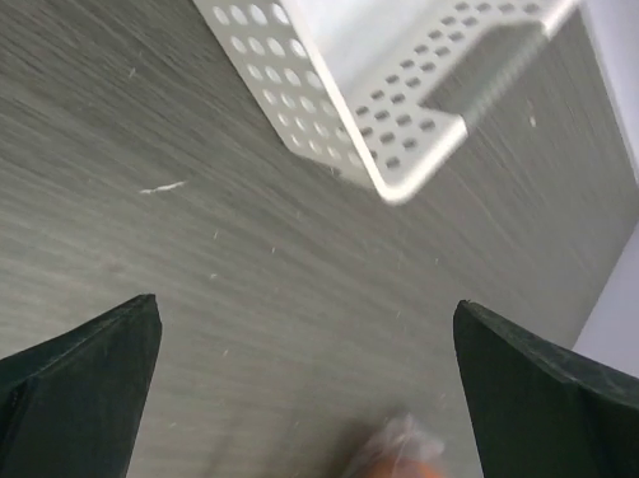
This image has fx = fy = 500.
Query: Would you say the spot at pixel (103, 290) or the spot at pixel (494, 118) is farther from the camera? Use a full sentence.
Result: Between the spot at pixel (103, 290) and the spot at pixel (494, 118), the one lying at greater depth is the spot at pixel (494, 118).
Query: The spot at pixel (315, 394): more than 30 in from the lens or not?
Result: Nope
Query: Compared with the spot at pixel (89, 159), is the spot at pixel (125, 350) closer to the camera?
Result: Yep
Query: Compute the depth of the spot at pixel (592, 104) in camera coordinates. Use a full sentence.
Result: From the viewpoint of this photo, the spot at pixel (592, 104) is 20.7 in away.
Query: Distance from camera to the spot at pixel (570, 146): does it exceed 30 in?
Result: Nope
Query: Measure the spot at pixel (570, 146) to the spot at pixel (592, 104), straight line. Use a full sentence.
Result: Going straight from the spot at pixel (570, 146) to the spot at pixel (592, 104) covers 2.0 in.
